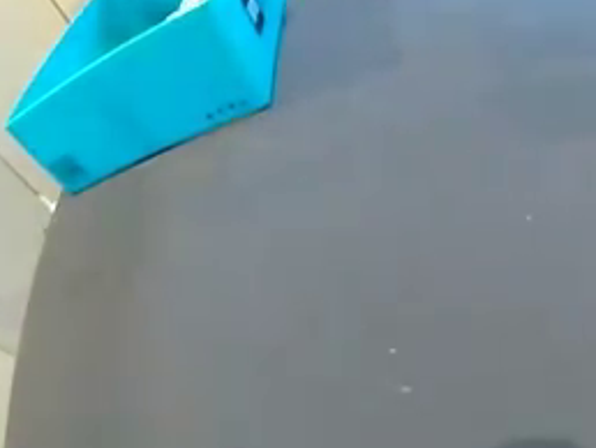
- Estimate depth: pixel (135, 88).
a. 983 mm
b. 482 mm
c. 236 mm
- b.
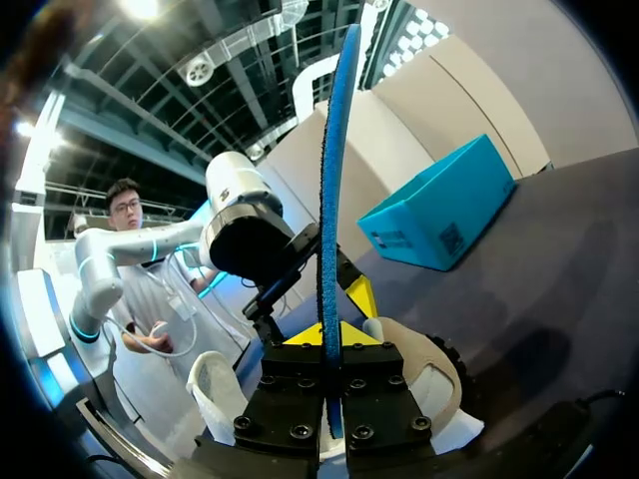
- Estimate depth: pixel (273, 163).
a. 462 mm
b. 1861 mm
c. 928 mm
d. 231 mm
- b.
